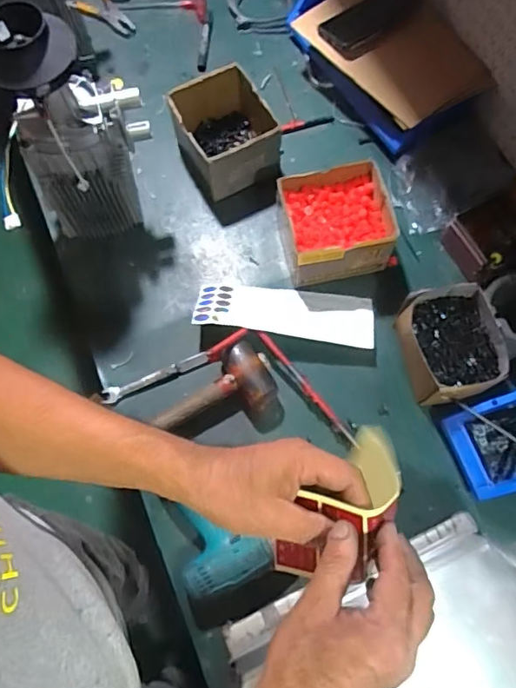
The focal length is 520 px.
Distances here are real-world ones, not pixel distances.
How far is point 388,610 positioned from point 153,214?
705mm

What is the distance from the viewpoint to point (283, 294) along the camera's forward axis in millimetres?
794

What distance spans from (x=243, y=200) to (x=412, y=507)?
1.769 feet

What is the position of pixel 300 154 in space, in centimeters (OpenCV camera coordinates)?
(7.2, -32.5, 88.6)

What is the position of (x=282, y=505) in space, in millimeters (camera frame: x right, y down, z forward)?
(18, 118, 375)

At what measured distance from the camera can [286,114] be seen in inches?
36.03

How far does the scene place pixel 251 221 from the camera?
2.769 feet

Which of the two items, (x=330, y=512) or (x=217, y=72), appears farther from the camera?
(x=217, y=72)

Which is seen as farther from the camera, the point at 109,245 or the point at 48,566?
the point at 109,245

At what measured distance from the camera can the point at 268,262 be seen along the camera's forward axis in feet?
2.704

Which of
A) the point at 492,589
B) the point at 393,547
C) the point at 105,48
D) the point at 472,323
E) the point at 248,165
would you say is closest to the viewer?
the point at 393,547

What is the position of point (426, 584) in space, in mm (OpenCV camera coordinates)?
(119, 170, 362)

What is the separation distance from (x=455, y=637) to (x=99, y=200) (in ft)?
2.231

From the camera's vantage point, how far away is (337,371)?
30.03 inches

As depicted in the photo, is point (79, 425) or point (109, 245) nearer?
point (79, 425)

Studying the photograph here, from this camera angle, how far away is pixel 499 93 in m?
0.828

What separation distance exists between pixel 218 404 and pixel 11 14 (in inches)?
20.15

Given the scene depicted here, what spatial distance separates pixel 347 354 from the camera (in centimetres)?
74.9

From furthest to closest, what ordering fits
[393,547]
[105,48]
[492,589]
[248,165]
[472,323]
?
[105,48] → [248,165] → [472,323] → [492,589] → [393,547]

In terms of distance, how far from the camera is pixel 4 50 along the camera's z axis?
0.544 metres

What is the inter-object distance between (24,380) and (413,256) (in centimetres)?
63.2

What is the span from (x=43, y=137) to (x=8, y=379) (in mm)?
387

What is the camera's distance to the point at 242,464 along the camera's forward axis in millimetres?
384
